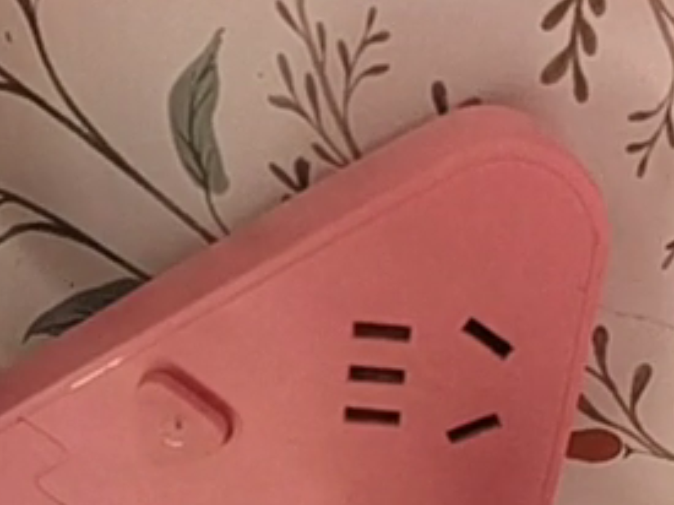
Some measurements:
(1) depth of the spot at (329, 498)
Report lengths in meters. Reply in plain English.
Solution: 0.118 m or so.
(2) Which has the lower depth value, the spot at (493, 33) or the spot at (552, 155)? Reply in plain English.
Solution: I'd say the spot at (552, 155).
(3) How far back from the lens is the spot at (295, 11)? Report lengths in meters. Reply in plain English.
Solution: It's about 0.136 m away.
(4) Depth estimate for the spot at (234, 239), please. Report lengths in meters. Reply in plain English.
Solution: Around 0.120 m.
